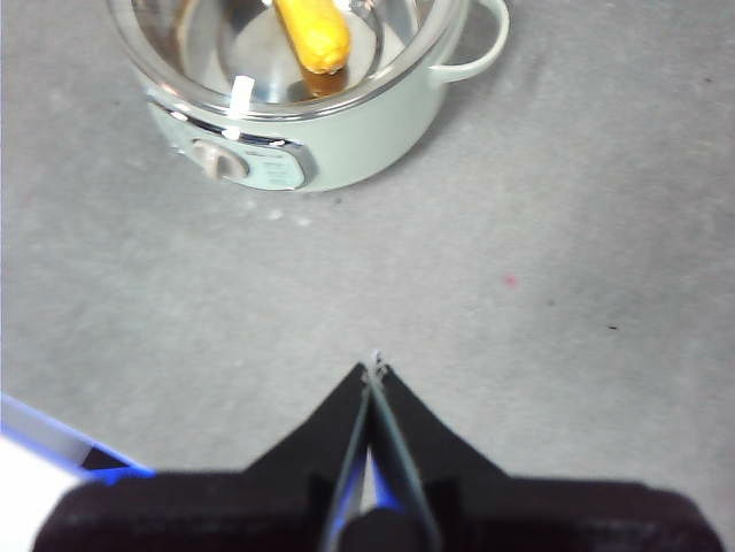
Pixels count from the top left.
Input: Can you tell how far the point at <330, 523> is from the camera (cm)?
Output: 7.2
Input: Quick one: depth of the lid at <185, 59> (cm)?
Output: 39.8
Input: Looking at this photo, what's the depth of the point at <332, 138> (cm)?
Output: 33.2
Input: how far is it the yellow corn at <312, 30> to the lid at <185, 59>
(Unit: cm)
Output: 10.8
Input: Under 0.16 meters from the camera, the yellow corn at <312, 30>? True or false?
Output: false
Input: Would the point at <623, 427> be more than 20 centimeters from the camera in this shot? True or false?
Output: true
